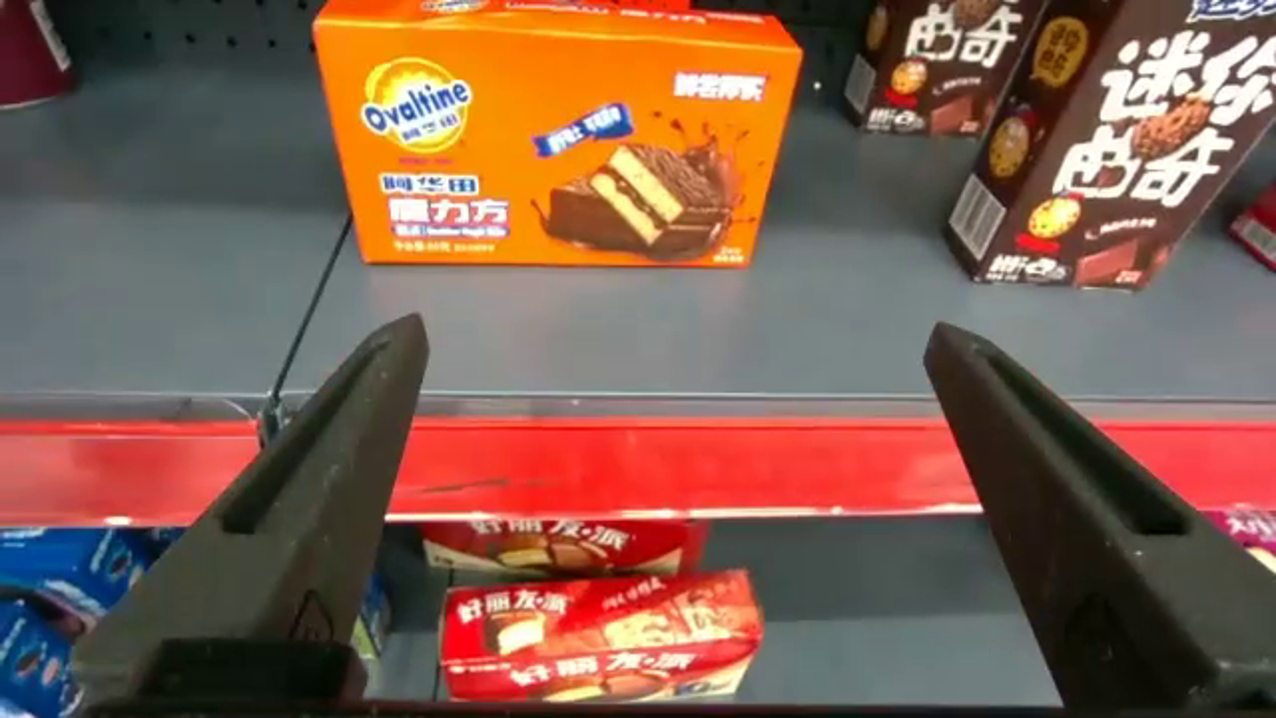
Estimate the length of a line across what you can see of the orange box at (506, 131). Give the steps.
Real size ≈ 17.2 cm
Edges: (336, 130), (781, 135)
Apparent size = √((781 - 336)² + (135 - 130)²) = 445 px
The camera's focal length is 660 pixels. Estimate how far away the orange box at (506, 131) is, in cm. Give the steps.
Depth = focal length · real size / apparent size = 660 · 17.2 / 445 = 25.5 cm
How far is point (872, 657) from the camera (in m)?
0.586
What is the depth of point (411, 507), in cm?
24.2
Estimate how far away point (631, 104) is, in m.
0.250
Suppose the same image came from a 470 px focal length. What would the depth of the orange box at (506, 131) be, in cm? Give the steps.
Depth = focal length · real size / apparent size = 470 · 17.2 / 445 = 18.2 cm
